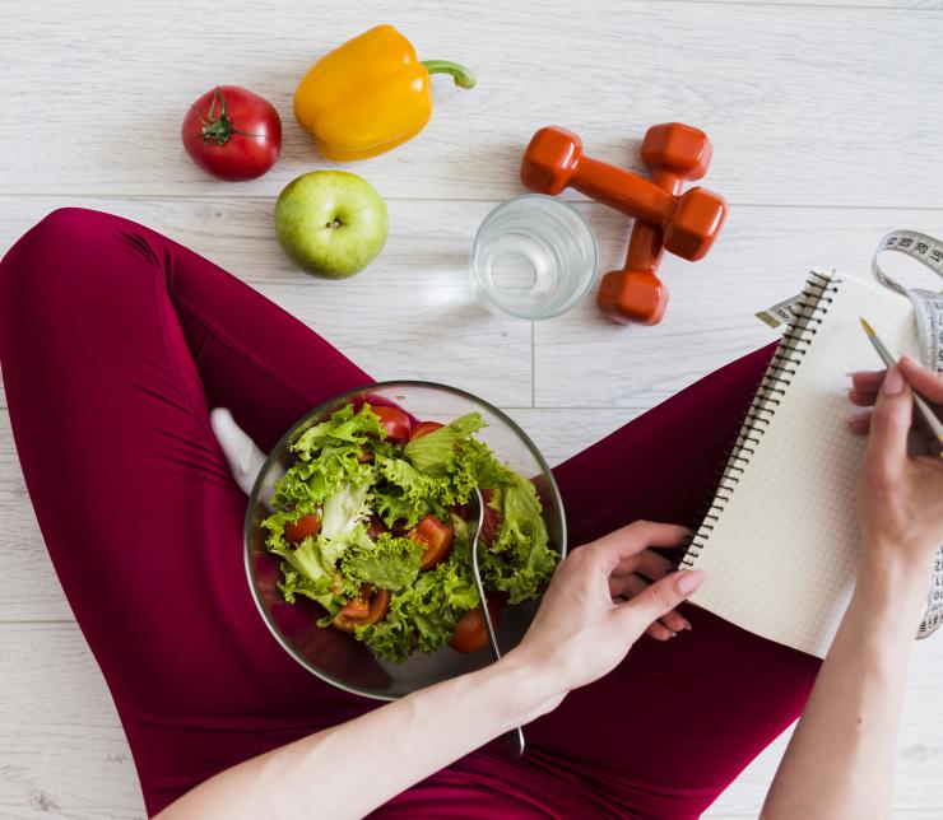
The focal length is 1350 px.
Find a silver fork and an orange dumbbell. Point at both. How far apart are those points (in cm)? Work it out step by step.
Silver fork: at (492, 638), depth ~ 76.1 cm
Orange dumbbell: at (623, 192), depth ~ 93.4 cm
Difference across the image ~ 29.5 cm
Depth difference = 93.4 - 76.1 = 17.3 cm
Straight-line distance = sqrt(difference across the image**2 + depth difference**2) = sqrt(29.5**2 + 17.3**2) = 34.2 cm
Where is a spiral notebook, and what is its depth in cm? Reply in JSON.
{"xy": [797, 474], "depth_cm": 78.7}
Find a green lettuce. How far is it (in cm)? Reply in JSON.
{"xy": [403, 504], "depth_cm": 76.6}
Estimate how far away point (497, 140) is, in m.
0.983
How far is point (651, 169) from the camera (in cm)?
97.4
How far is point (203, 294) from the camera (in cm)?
87.4
